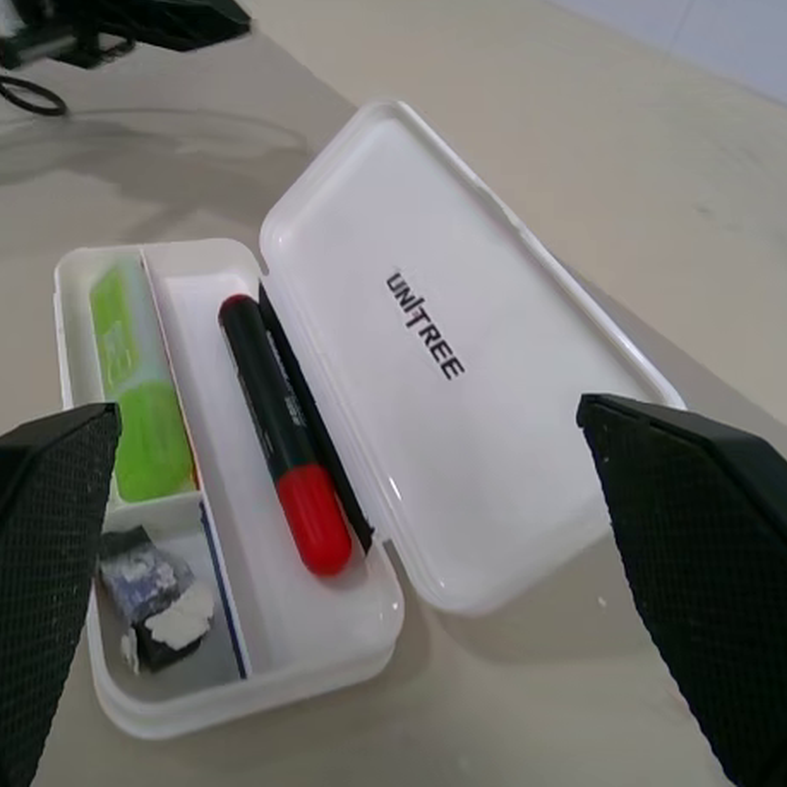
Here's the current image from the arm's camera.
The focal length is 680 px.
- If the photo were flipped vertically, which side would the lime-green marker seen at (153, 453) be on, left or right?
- left
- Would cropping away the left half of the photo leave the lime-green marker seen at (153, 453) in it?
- no
